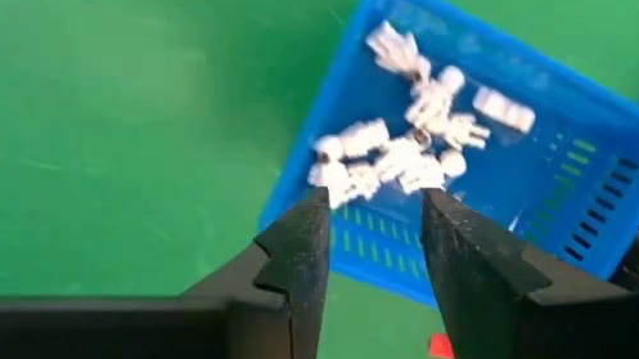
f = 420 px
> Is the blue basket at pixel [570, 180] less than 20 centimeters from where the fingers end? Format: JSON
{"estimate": true}
